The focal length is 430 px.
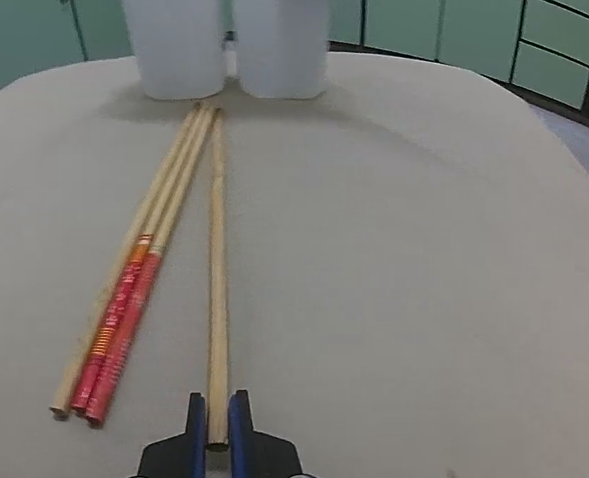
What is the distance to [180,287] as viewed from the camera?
17.2 cm

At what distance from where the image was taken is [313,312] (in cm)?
16.5

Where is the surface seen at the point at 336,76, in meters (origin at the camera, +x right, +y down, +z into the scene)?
(0.040, -0.141, 0.355)

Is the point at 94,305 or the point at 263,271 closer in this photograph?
the point at 94,305

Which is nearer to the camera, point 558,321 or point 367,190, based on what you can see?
point 558,321

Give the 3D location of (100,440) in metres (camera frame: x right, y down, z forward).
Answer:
(-0.063, 0.066, 0.120)

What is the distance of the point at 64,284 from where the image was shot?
17.1cm

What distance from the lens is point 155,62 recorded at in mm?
289

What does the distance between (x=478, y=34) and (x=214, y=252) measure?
199.1 cm

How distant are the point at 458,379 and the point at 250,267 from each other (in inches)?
3.81

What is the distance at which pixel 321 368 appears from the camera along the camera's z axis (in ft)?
0.48

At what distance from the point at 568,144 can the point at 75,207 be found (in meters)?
1.83

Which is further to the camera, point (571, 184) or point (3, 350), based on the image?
point (571, 184)

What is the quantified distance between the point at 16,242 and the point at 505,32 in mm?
2048

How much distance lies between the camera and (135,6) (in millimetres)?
253

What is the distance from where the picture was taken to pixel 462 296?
0.17 metres

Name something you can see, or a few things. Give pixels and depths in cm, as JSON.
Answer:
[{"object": "white two-compartment holder", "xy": [282, 19], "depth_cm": 26.6}, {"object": "separate plain wooden chopstick", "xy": [217, 280], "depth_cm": 17.1}]

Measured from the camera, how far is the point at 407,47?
188.0 centimetres
